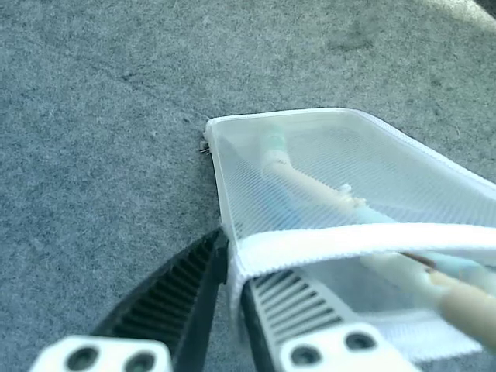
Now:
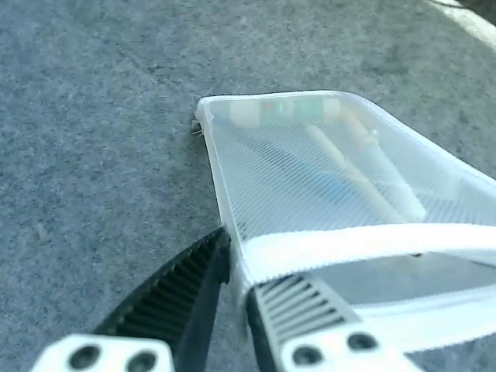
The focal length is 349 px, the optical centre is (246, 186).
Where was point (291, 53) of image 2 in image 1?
[257, 43]
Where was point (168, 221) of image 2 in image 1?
[159, 220]
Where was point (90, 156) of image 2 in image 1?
[77, 168]
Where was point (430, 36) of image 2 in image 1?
[390, 8]
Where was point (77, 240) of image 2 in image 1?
[74, 250]
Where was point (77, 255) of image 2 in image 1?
[76, 264]
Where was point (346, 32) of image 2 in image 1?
[307, 15]
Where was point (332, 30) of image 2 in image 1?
[292, 16]
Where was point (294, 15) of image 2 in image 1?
[253, 7]
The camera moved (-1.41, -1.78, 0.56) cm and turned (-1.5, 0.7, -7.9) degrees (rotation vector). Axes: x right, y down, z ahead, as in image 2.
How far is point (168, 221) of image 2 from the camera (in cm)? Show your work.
Match in image 1: (159, 220)
Lens distortion: small
With the camera's turn undone = (159, 220) rotated by (1.5, -0.7, 7.9) degrees = (151, 198)
Shift in y = 198 - 221 = -23 px
Pixels from centre = 198 - 186 = 12 px
Depth = (focal length * move down - pixels from centre * move ahead) / shift = (349 * (-1.78) - 12 * 0.56) / (-23) = (-621.22 - 6.72) / (-23) = -627.94 / (-23) = 27.3 cm
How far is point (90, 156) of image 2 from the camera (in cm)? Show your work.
Match in image 1: (77, 168)
Lens distortion: small
With the camera's turn undone = (77, 168) rotated by (1.5, -0.7, 7.9) degrees = (76, 135)
Shift in y = 135 - 156 = -21 px
Pixels from centre = 135 - 186 = -51 px
Depth = (focal length * move down - pixels from centre * move ahead) / shift = (349 * (-1.78) - (-51) * 0.56) / (-21) = (-621.22 - (-28.56)) / (-21) = -592.66 / (-21) = 28.2 cm
